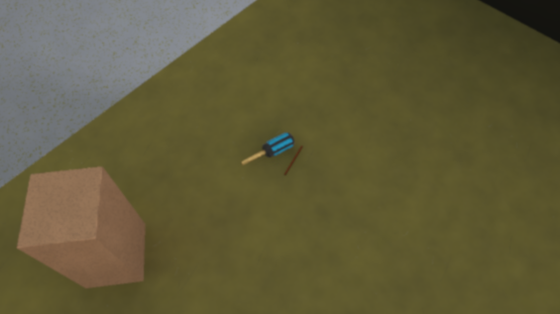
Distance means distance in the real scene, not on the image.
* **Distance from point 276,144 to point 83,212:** 0.316 m
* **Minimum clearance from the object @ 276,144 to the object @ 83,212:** 0.169 m
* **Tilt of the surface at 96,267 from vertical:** 0 deg
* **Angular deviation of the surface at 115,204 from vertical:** 0 deg
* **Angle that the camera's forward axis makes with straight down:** 28 deg
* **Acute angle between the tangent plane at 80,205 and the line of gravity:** 90 deg
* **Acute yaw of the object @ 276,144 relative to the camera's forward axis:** 58 deg
